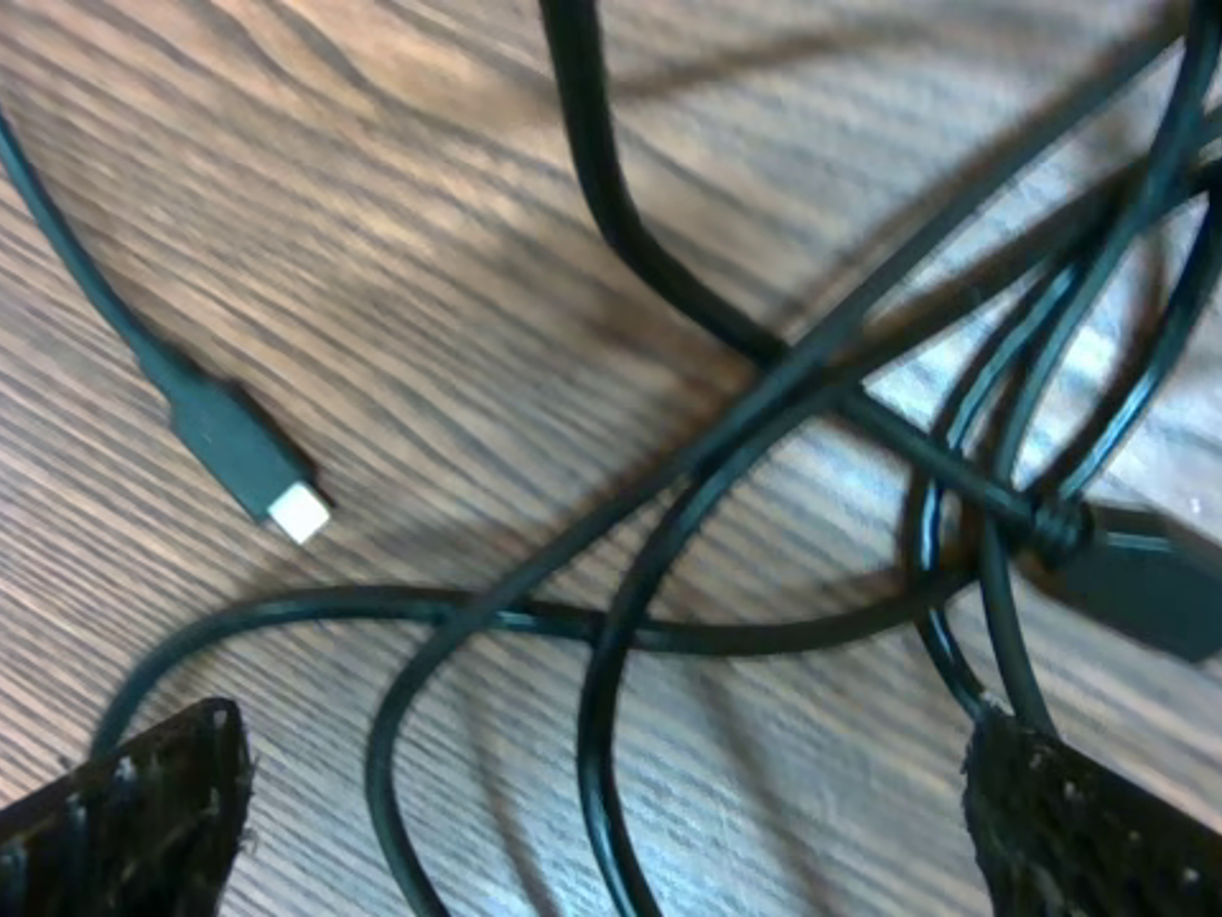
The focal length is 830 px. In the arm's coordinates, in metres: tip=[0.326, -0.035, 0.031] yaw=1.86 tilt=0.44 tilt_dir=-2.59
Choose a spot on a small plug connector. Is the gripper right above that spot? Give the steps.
Small plug connector: at (1154, 576)
Where the gripper would land: (643, 662)
Gap right in the picture: about 0.074 m
Gap up in the picture: about 0.018 m
Picture right, in the arm's axes = (cos(yaw), sin(yaw)) = (cos(1.86), sin(1.86)) = (-0.285, 0.958)
Picture up, in the arm's axes = (-sin(yaw), cos(yaw)) = (-0.958, -0.285)
Move = gap right * picture right + gap up * picture up = 0.074 * (-0.285, 0.958) + 0.018 * (-0.958, -0.285) = (-0.038, 0.066) m
New position = tip + move = (0.326, -0.035) + (-0.038, 0.066) = (0.288, 0.031) m
Distance to move = sqrt((-0.038)^2 + 0.066^2) = 0.076 m
Lined up (within 0.02 m)? 0.076 >= 0.02, so no
